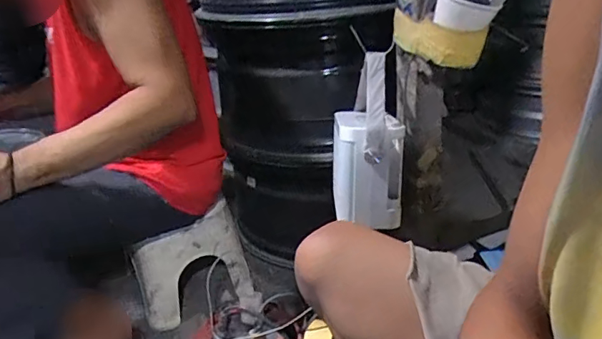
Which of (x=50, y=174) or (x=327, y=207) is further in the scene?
(x=327, y=207)

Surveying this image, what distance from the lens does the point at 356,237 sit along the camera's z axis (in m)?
0.518

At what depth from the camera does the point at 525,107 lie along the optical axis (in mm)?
1264

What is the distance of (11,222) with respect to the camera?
62.1 cm

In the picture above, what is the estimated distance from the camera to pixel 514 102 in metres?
1.297

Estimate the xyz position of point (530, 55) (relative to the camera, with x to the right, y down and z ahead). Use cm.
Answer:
(66.2, -32.9, 134.3)

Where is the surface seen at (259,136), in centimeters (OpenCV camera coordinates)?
(-8.7, -6.9, 96.5)

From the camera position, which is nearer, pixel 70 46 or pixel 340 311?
pixel 340 311

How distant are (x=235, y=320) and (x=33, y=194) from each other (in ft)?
1.355

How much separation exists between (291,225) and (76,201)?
554 mm

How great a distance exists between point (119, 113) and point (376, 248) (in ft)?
1.291

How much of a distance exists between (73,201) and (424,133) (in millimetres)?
542

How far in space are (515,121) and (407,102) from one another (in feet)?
2.858

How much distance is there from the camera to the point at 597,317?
0.256m

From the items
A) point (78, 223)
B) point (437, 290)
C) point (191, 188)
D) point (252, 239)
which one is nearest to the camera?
point (437, 290)

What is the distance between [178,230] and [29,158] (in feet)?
1.096

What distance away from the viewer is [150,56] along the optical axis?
0.630m

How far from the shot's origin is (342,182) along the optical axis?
2.377 ft

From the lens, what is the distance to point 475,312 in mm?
340

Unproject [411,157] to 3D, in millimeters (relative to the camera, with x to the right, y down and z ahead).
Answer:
(177, -19, 747)

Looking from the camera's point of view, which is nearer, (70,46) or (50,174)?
(50,174)

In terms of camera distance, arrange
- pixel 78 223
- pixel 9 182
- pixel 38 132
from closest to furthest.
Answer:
pixel 9 182 → pixel 78 223 → pixel 38 132

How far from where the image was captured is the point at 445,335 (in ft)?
1.425
